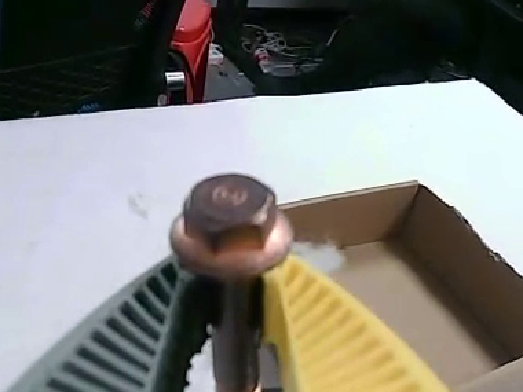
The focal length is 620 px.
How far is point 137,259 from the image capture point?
0.398 meters

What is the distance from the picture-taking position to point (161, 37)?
77.0 cm

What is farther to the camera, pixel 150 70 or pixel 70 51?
pixel 150 70

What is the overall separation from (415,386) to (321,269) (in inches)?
13.39

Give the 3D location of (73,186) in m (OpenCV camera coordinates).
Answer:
(-0.132, -0.007, 0.440)

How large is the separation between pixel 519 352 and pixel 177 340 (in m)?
0.353

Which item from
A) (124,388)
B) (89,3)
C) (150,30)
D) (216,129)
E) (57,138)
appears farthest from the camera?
(150,30)

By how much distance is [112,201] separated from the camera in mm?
437

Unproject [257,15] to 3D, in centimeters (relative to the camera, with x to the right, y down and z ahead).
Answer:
(-1.5, -77.1, 261.9)

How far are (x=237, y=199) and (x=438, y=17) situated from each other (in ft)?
6.715

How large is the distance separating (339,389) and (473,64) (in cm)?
201.3

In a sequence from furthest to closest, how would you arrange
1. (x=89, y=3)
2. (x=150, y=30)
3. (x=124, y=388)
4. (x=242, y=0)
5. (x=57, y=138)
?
(x=242, y=0)
(x=150, y=30)
(x=89, y=3)
(x=57, y=138)
(x=124, y=388)

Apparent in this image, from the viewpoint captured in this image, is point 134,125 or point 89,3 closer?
point 134,125

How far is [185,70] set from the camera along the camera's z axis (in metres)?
0.877

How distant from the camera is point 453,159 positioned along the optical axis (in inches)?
23.46

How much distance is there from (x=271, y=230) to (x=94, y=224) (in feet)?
1.075

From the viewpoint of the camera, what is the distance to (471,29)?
1.936 meters

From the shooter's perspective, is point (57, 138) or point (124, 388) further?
point (57, 138)

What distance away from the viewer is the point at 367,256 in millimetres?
448

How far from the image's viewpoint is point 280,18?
8.749 feet

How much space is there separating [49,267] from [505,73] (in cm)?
175.8

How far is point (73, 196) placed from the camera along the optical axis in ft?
1.419

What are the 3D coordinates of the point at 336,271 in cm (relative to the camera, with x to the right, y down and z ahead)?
(5.1, 5.1, 42.6)
